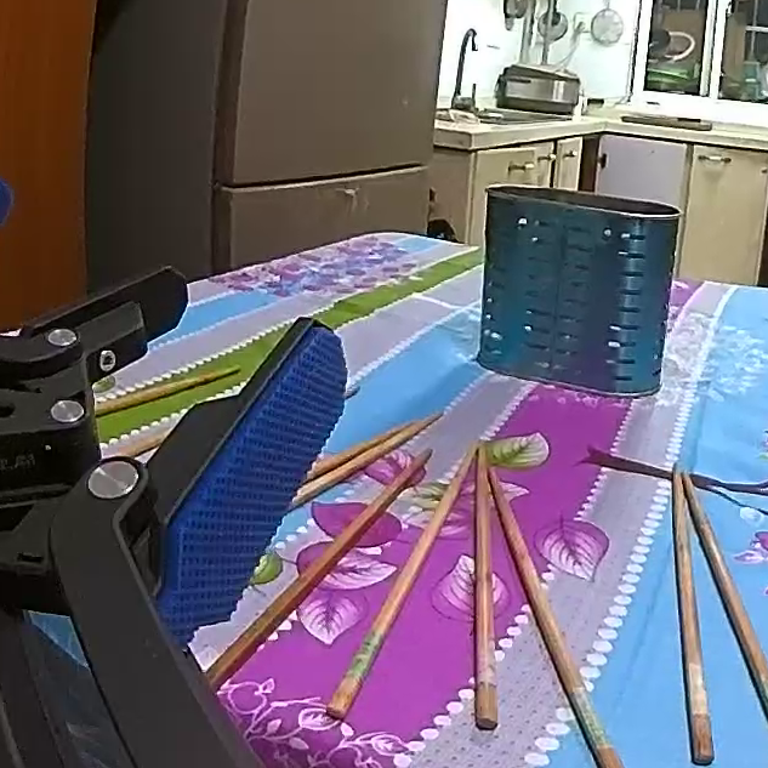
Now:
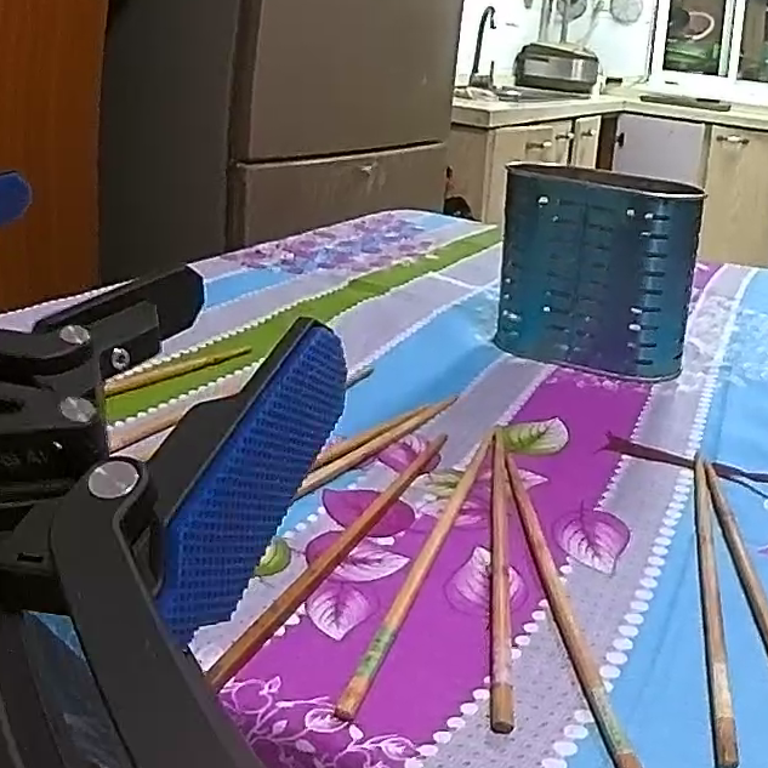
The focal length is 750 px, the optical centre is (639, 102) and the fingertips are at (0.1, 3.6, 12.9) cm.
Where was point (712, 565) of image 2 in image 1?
[689, 572]
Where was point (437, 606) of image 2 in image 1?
[423, 612]
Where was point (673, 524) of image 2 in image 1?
[652, 533]
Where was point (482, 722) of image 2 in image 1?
[467, 720]
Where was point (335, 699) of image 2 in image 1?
[327, 699]
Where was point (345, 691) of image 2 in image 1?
[337, 692]
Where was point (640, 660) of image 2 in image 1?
[619, 661]
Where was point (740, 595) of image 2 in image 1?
[716, 599]
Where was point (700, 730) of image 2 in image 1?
[677, 727]
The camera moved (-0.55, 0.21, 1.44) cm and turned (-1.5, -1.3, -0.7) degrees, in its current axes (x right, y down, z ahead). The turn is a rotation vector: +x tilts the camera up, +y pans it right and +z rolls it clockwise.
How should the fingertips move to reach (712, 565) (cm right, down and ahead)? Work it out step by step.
Match in image 1: (689, 572)
Lens distortion: too large to triangulate
Estimated depth ≈ 29.1 cm
Right of the camera ≈ 3.3 cm
Down from the camera ≈ 21.0 cm
Offset = (right, down, depth) − fingertips = (3.3, 21.0, 29.1) − (0.1, 3.6, 12.9) = (3.2, 17.4, 16.2) cm
Is that point where the fingertips would close? no
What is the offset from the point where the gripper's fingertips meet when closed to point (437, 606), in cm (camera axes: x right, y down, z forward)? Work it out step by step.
Match in image 1: (423, 612)
Lens distortion: too large to triangulate
Estimated depth ≈ 24.2 cm
Right of the camera ≈ -8.1 cm
Down from the camera ≈ 20.1 cm
Offset = (right, down, depth) − fingertips = (-8.1, 20.1, 24.2) − (0.1, 3.6, 12.9) = (-8.2, 16.5, 11.3) cm
Is that point where the fingertips would close? no
